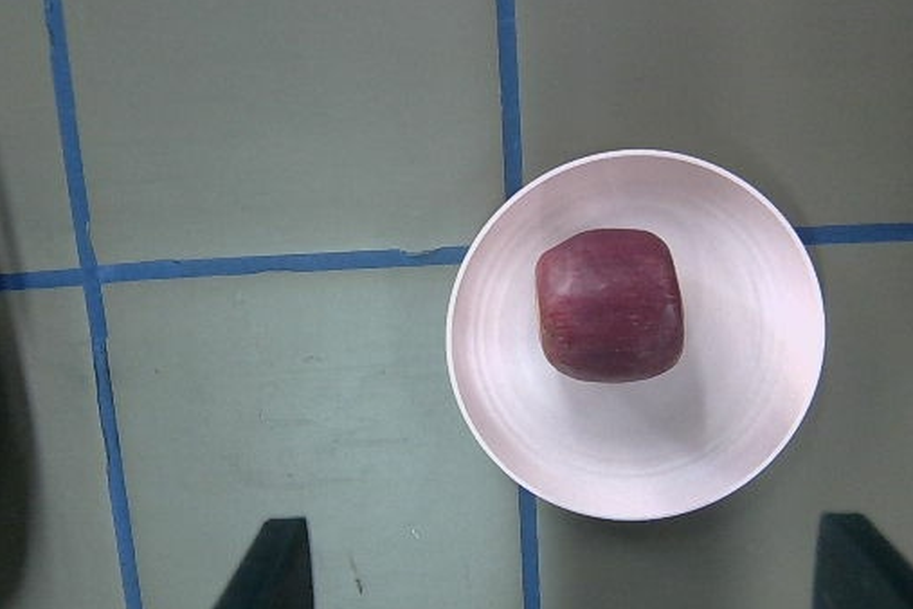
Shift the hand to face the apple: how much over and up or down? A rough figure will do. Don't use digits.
Right: three centimetres, up: two centimetres.
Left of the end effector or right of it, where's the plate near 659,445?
Right.
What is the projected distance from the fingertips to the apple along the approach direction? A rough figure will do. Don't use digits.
Twenty-three centimetres.
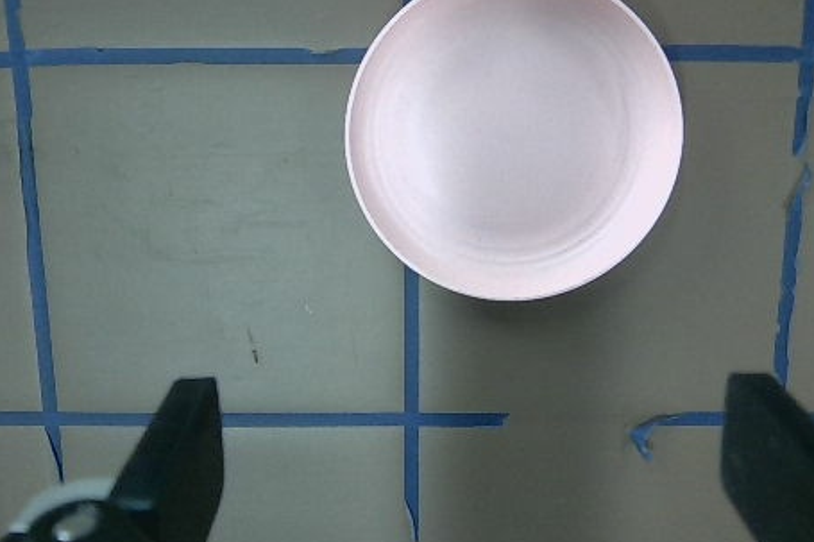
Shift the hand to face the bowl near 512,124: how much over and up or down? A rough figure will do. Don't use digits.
Right: four centimetres, up: one centimetre.
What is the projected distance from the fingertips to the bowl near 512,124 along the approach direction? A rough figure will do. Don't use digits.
Thirty-six centimetres.
